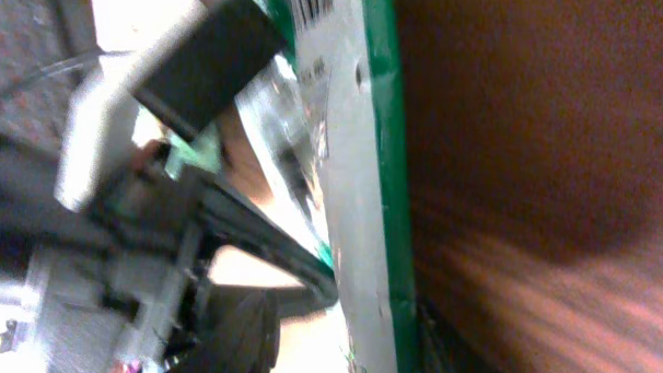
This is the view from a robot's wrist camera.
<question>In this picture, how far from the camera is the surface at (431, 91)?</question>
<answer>11.3 centimetres</answer>
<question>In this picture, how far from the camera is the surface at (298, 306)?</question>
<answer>15.9 centimetres</answer>
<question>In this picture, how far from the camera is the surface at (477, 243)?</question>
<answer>11.4 centimetres</answer>
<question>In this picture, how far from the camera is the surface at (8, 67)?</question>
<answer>45.0 centimetres</answer>
